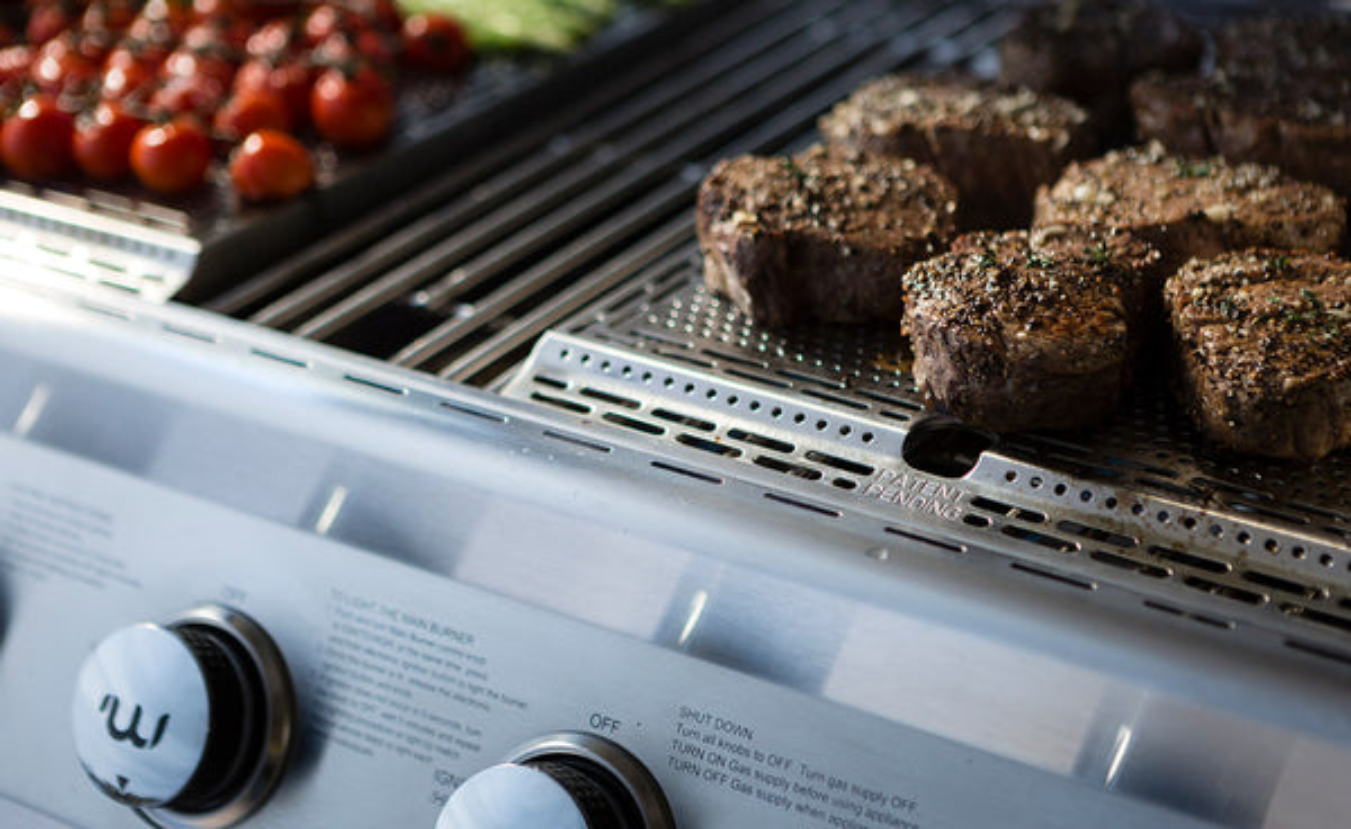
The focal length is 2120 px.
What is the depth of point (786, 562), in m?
0.493
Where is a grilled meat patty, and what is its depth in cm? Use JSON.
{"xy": [1194, 203], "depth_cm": 59.0}
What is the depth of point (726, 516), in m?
0.502
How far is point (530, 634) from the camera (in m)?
0.512
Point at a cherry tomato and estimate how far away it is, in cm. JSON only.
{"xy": [271, 167], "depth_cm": 69.5}
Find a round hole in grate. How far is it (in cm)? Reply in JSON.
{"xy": [944, 447], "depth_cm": 54.2}
